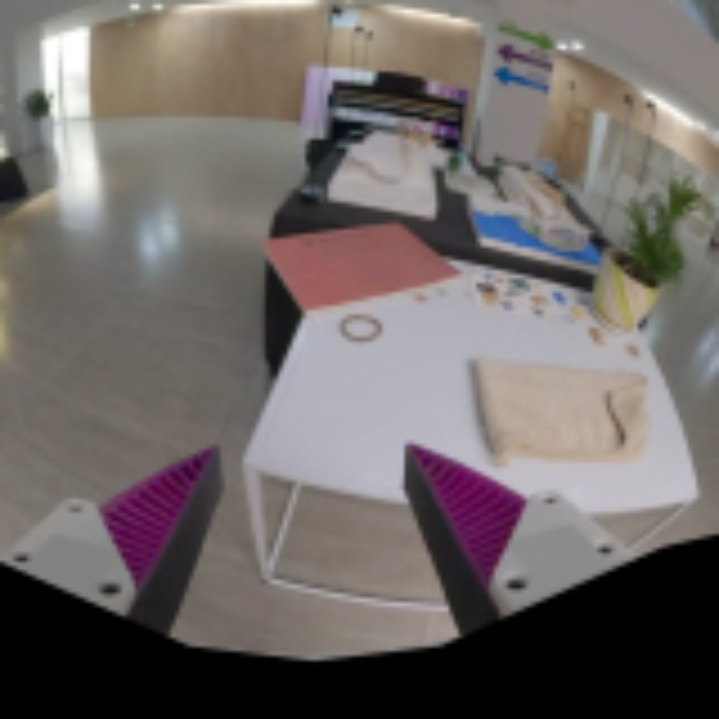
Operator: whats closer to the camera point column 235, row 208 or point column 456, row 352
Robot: point column 456, row 352
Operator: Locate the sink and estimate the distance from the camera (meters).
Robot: There isn't a sink in this view.
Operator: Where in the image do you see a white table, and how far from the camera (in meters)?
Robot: column 375, row 420, 0.54 m
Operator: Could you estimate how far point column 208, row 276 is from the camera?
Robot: 2.08 m
